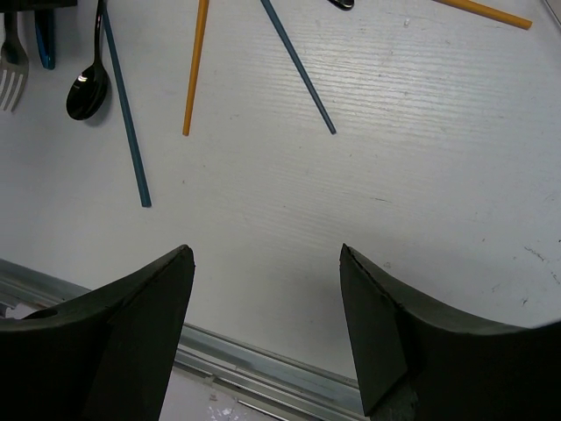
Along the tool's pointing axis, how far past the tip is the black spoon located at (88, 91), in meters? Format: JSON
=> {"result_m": 0.195}
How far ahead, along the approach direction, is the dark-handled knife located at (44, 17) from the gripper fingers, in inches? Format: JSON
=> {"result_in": 10.4}
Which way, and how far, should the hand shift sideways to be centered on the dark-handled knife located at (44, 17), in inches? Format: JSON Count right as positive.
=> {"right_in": -8.6}
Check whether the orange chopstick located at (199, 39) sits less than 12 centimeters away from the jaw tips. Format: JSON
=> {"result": false}
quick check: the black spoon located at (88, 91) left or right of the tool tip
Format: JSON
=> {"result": "left"}
